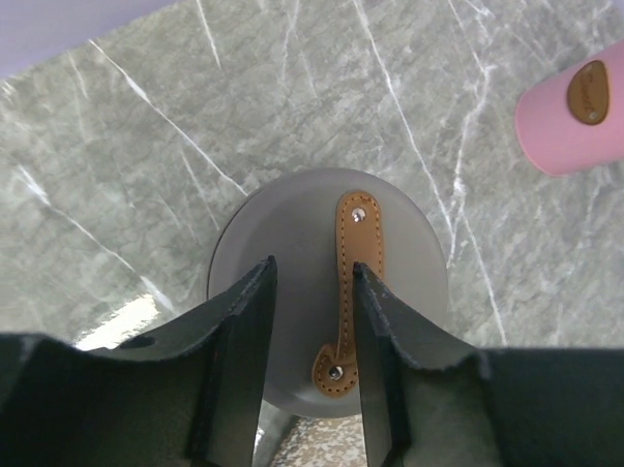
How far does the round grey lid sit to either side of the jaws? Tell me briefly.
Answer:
My estimate is 0.012 m left.
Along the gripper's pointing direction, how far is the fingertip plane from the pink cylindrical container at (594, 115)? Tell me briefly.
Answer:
I'd say 0.217 m.
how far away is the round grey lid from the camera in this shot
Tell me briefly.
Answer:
0.160 m from the camera.
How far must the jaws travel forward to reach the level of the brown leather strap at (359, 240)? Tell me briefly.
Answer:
0.016 m in the pointing direction.
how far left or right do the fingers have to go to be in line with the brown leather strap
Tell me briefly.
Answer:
Probably 0.018 m right.
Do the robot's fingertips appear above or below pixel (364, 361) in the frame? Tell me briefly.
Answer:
The robot's fingertips appear above pixel (364, 361) in the frame.
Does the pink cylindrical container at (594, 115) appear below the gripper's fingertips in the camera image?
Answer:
No.
